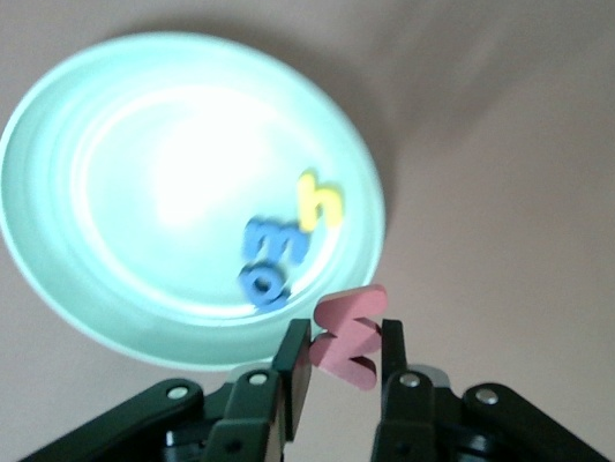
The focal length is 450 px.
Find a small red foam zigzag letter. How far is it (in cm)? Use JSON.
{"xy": [347, 336], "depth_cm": 14.9}
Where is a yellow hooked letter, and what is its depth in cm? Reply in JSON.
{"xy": [317, 202], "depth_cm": 25.6}
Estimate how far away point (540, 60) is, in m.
0.24
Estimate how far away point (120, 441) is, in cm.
9.2
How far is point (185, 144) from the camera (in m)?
0.24
